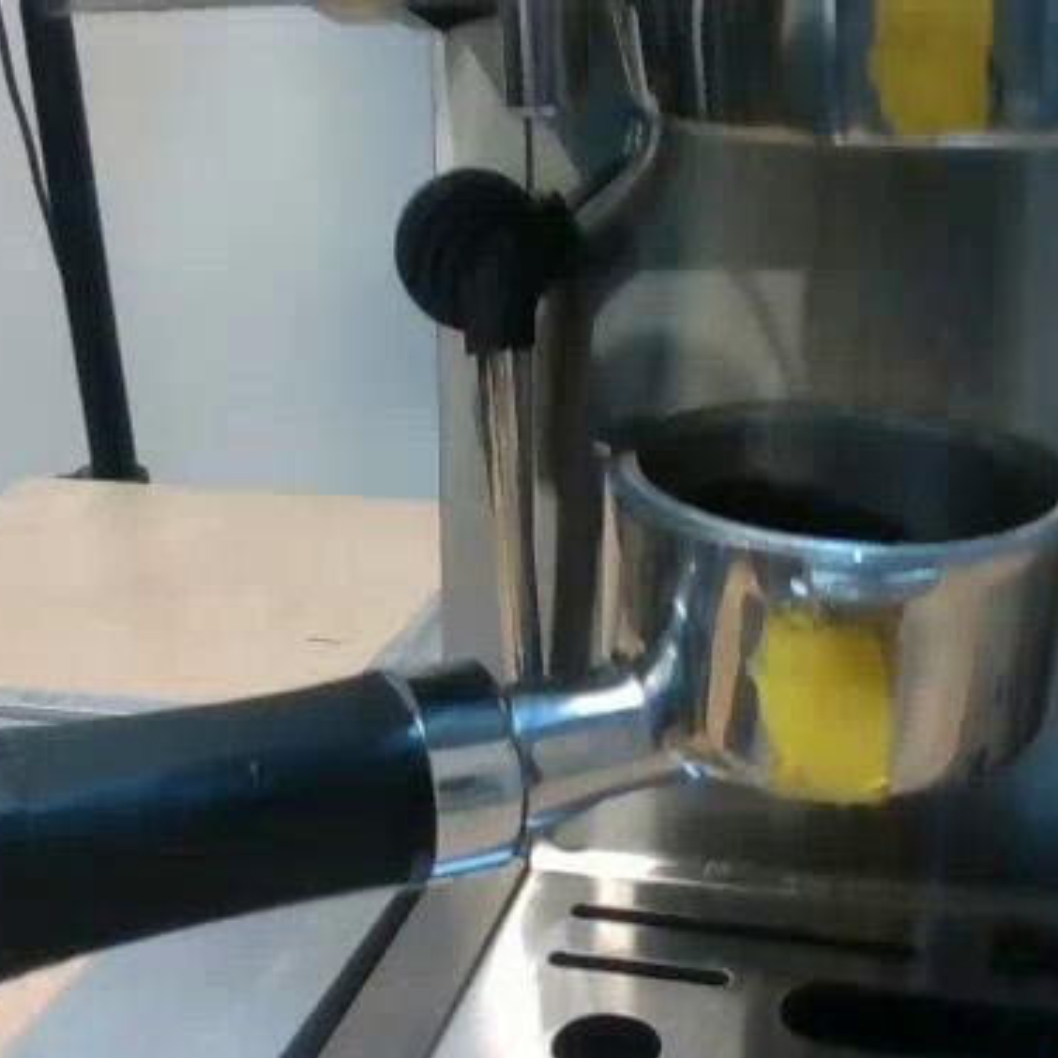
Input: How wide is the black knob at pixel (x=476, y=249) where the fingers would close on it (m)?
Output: roughly 0.03 m
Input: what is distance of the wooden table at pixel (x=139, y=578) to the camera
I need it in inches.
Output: roughly 27 in
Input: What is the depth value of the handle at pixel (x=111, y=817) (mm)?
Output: roughly 184 mm
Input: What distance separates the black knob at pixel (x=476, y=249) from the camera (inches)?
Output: roughly 12 in
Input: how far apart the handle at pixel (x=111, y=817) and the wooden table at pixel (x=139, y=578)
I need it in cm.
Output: roughly 51 cm
